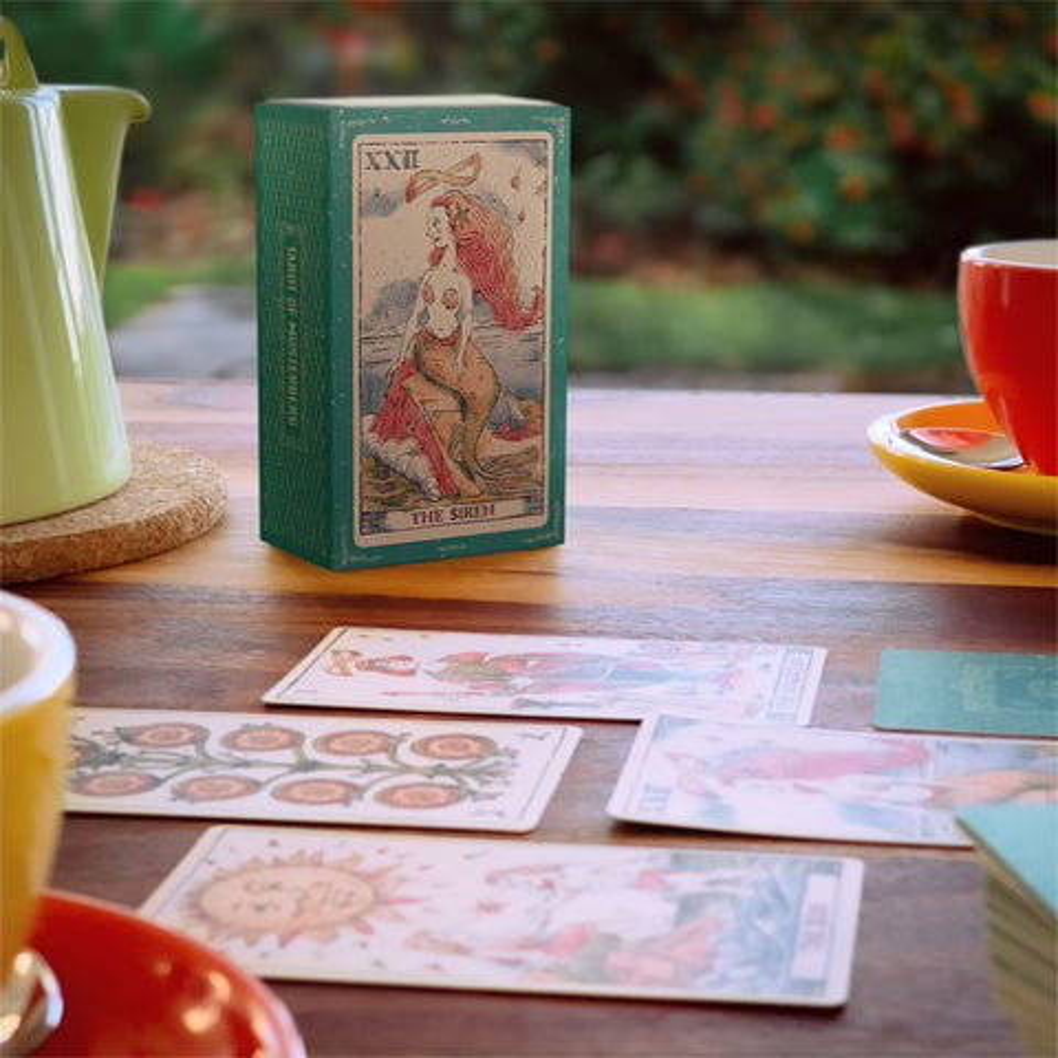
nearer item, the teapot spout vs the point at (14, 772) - the point at (14, 772)
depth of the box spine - 658 mm
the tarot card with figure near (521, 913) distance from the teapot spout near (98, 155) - 312 mm
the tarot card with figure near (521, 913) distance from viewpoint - 473 mm
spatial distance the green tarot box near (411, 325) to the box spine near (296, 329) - 30 mm
